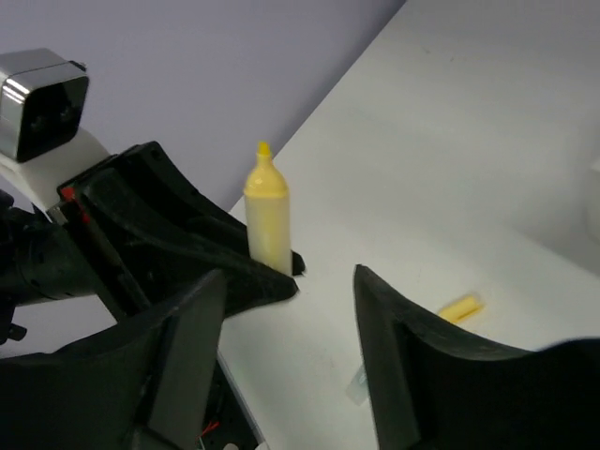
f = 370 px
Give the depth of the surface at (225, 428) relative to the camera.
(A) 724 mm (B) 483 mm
B
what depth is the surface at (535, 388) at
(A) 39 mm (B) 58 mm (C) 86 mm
A
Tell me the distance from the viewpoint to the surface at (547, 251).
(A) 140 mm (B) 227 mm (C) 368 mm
C
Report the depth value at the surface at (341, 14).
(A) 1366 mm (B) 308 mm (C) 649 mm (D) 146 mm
C
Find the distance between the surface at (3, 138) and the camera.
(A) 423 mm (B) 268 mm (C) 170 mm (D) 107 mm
C
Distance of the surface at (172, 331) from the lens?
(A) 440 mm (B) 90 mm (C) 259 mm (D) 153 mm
B
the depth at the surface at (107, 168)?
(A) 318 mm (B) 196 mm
B
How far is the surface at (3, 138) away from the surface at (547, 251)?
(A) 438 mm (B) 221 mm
A
